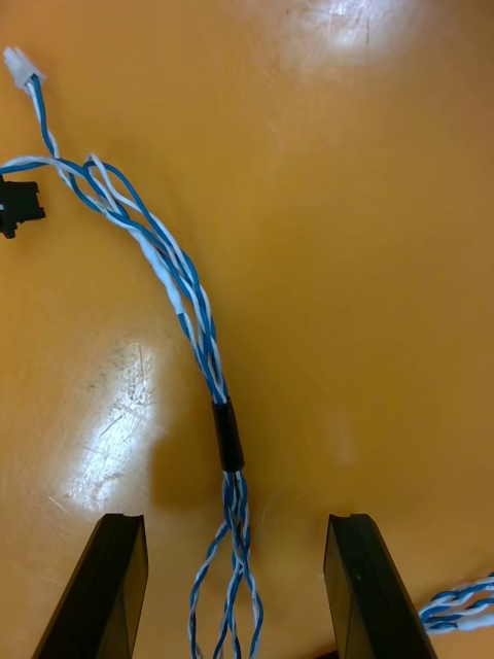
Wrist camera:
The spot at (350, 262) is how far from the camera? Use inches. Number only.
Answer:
3.8
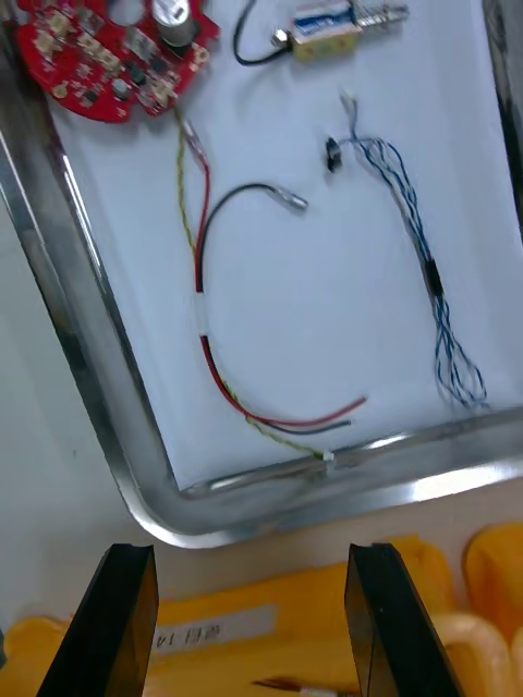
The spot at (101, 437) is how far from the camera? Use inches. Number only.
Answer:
8.6
